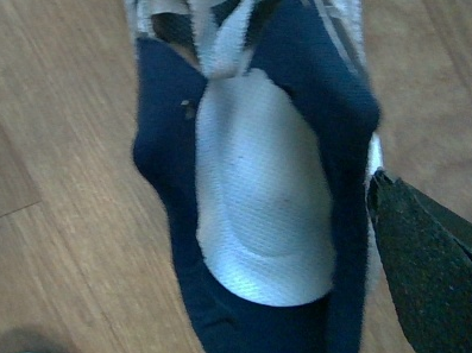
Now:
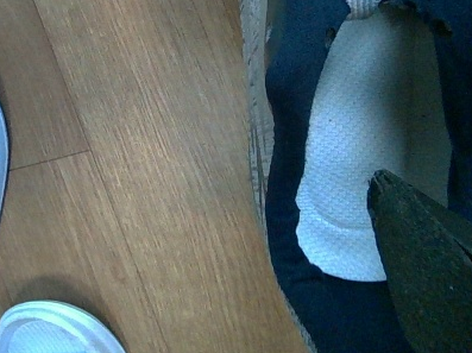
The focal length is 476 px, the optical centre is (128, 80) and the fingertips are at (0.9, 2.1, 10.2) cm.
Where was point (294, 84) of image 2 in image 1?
[157, 163]
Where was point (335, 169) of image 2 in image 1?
[252, 202]
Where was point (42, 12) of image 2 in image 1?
out of view
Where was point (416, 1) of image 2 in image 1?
[263, 69]
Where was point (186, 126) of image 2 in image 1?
[125, 168]
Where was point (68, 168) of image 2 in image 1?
[23, 220]
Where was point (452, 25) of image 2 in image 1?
[296, 90]
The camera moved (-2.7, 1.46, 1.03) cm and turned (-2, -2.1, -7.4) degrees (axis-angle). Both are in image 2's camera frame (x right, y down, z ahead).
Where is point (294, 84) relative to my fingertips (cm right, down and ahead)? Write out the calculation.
Match in image 1: (157, 163)
Lens distortion: small
With the camera's turn undone = (157, 163) rotated by (2, 2.1, 7.4) degrees = (164, 150)
Shift in x = 164 − 294 = -130 px
Pixels from centre = 164 − 128 = 36 px
Depth = (focal length × move right − pixels from centre × move ahead) ÷ shift = (476 × (-2.7) − 36 × 1.03) ÷ (-130) = (-1285.2 − 37.08) ÷ (-130) = -1322.28 ÷ (-130) = 10.2 cm
Right of the camera = (x − centre x) × depth ÷ focal length = (294 − 128) × 10.2 ÷ 476 = 3.6 cm
Down from the camera = (y − centre y) × depth ÷ focal length = (84 − 80) × 10.2 ÷ 476 = 0.1 cm
Offset = (right, down, depth) − fingertips = (3.6, 0.1, 10.2) − (0.9, 2.1, 10.2) = (2.7, -2.0, 0.0) cm
Between the fingers? no
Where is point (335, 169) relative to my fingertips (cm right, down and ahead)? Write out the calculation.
Match in image 1: (252, 202)
Lens distortion: small
With the camera's turn undone = (252, 202) rotated by (2, 2.1, 7.4) degrees = (254, 202)
Shift in x = 254 − 335 = -81 px
Pixels from centre = 254 − 128 = 126 px
Depth = (focal length × move right − pixels from centre × move ahead) ÷ shift = (476 × (-2.7) − 126 × 1.03) ÷ (-81) = (-1285.2 − 129.78) ÷ (-81) = -1414.98 ÷ (-81) = 17.5 cm
Right of the camera = (x − centre x) × depth ÷ focal length = (335 − 128) × 17.5 ÷ 476 = 7.6 cm
Down from the camera = (y − centre y) × depth ÷ focal length = (169 − 80) × 17.5 ÷ 476 = 3.3 cm
Offset = (right, down, depth) − fingertips = (7.6, 3.3, 17.5) − (0.9, 2.1, 10.2) = (6.7, 1.2, 7.3) cm
Between the fingers? no
